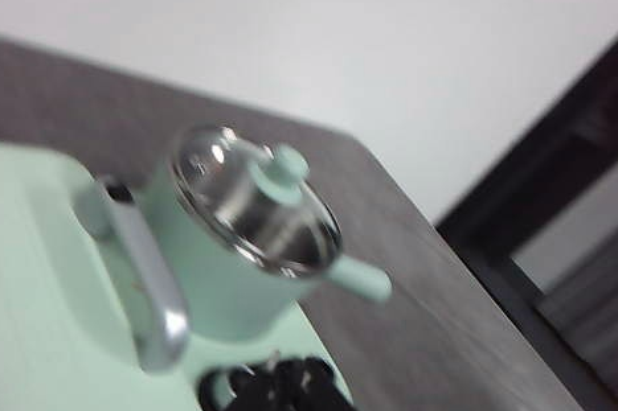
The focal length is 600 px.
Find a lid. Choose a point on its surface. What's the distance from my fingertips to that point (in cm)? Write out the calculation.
Where the fingertips would meet: pixel (294, 379), depth ≈ 12.3 cm
Lid: pixel (248, 189), depth ≈ 44.9 cm
Ahead = object depth − fingertip depth = 44.9 − 12.3 = 32.6 cm
Right of the fingertips ≈ -3.2 cm
Down from the fingertips ≈ -6.4 cm
Total distance = √(ahead² + right² + down²) = √(32.6² + (-3.2)² + (-6.4)²) = 33.4 cm
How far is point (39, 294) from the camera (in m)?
0.346
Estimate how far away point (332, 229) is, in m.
0.501
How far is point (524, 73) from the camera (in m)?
1.299
